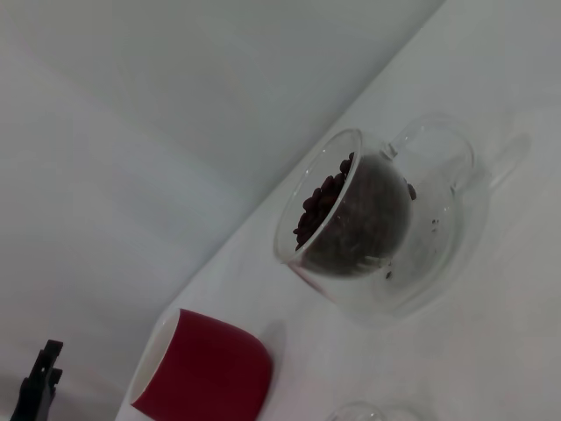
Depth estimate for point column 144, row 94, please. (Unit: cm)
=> Roughly 65.5 cm.
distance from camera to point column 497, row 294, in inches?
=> About 9.8 in from the camera.
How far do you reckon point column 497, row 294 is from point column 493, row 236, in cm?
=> The distance is about 3.6 cm.
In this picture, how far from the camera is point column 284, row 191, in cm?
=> I'd estimate 67.0 cm.
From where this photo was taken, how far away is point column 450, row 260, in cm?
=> 29.2 cm or so.
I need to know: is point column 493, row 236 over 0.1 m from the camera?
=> yes
